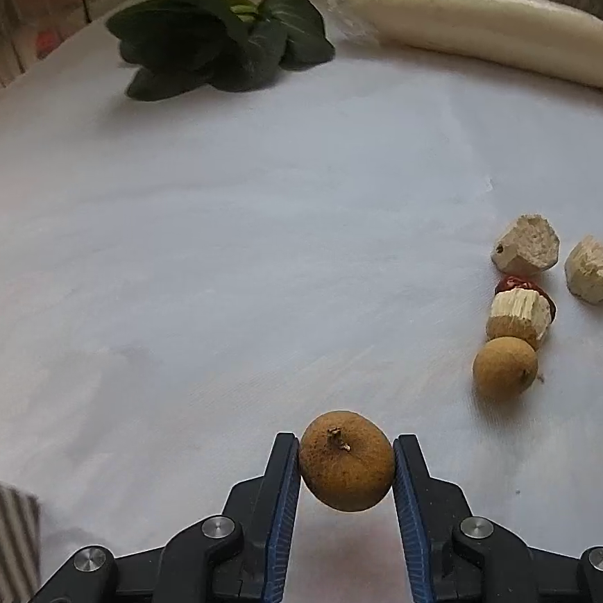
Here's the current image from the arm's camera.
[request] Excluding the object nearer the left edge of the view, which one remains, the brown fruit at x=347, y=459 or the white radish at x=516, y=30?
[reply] the white radish
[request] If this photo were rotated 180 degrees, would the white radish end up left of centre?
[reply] yes
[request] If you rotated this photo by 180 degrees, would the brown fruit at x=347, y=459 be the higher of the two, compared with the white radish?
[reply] yes
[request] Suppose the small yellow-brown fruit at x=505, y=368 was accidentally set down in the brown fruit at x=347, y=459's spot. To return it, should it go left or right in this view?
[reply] right
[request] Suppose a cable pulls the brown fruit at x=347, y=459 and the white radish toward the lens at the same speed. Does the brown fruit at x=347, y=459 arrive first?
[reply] yes
